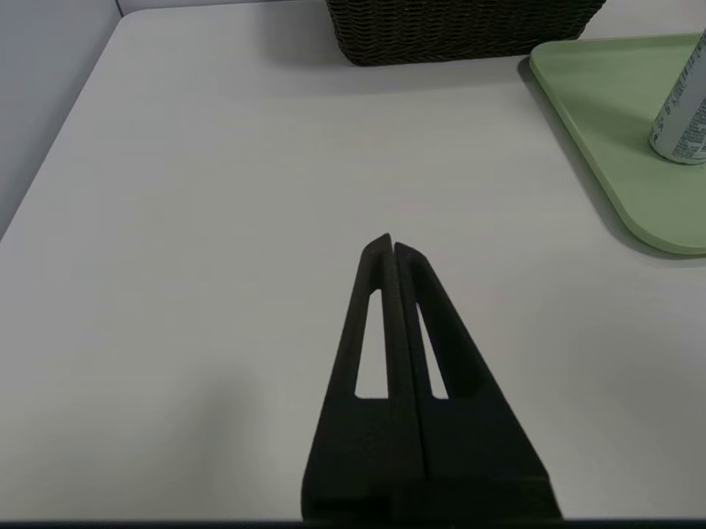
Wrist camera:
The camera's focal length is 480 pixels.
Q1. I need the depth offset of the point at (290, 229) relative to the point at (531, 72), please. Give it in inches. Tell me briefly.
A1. Estimated -4.7 inches.

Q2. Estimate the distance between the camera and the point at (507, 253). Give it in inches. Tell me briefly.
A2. The point at (507, 253) sits about 12.1 inches away.

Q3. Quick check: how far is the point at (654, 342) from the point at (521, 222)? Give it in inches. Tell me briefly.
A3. It comes to 4.3 inches.

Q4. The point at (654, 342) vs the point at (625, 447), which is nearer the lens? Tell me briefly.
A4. Closer: the point at (625, 447)

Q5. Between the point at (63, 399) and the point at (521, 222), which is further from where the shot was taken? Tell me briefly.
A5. The point at (521, 222) is the farther one.

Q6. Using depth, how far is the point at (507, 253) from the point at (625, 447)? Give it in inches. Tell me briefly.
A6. Close to 5.1 inches.

